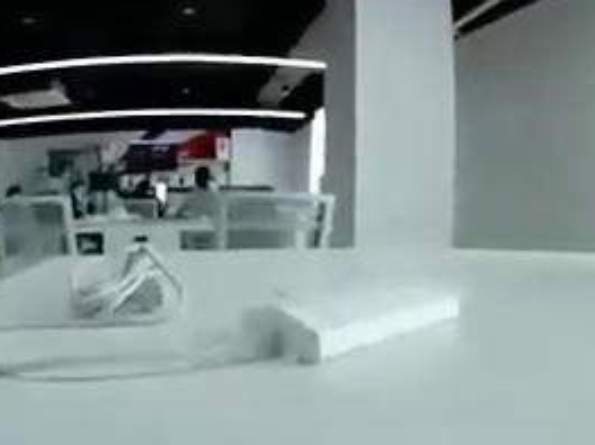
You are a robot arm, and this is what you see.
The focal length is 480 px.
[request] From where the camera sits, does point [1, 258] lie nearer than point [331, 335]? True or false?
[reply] False.
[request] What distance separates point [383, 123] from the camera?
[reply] Approximately 268 cm.
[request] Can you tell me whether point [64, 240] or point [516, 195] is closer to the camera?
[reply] Point [64, 240].
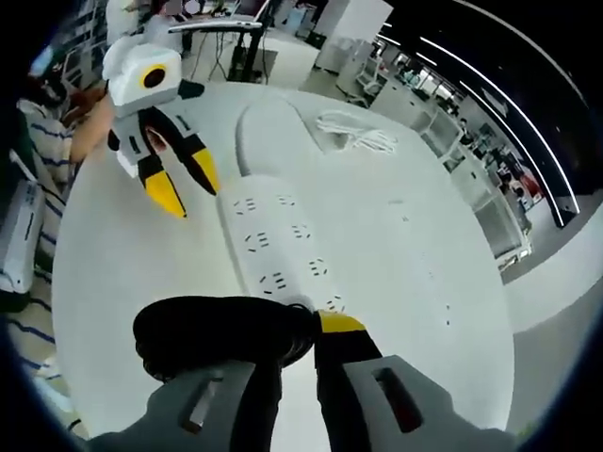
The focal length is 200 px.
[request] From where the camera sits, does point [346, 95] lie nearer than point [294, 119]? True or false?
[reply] False.
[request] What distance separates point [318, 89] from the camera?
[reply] Approximately 256 cm.
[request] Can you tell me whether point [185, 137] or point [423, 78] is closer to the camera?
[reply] Point [185, 137].
